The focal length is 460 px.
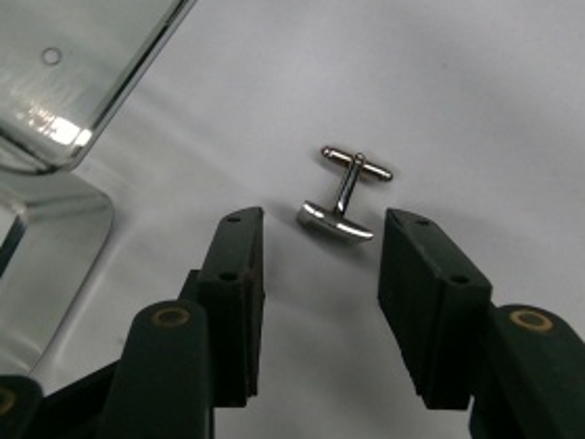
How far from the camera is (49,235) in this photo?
0.257 ft

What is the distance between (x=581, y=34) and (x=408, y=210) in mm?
56

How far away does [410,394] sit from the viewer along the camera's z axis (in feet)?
0.384

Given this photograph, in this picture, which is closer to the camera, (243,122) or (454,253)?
(454,253)

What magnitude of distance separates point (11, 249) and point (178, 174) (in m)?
0.049

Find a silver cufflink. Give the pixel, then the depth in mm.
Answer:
(345, 197), 109 mm

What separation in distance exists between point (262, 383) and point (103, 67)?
0.088 meters

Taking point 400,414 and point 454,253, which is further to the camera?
point 400,414

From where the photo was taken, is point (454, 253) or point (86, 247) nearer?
point (454, 253)

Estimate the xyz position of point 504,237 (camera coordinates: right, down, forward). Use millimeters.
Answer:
(52, 4, 112)

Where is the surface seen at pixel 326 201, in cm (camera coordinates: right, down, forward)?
(0.8, -0.4, 11.1)

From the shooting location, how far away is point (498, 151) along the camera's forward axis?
0.358 feet

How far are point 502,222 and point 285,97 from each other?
0.199 feet

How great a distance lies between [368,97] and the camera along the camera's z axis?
10.8 centimetres

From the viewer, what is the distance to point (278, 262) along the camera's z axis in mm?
113

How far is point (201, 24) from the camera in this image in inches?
4.18

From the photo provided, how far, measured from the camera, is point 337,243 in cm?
11.3

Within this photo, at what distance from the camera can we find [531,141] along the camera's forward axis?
0.357 feet
